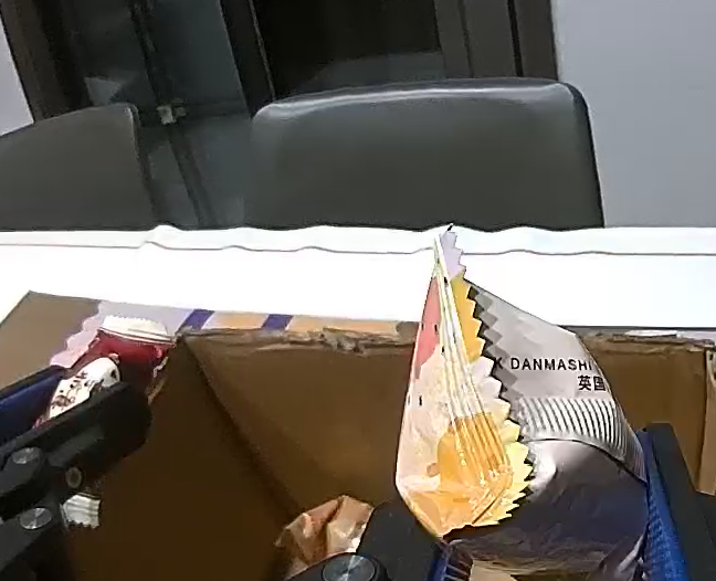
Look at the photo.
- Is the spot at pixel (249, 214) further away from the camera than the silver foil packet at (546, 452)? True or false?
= True.
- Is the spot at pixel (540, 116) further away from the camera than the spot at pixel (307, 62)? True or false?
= False.
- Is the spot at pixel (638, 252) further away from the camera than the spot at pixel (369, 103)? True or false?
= False.
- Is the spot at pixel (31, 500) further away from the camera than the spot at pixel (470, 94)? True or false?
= False.
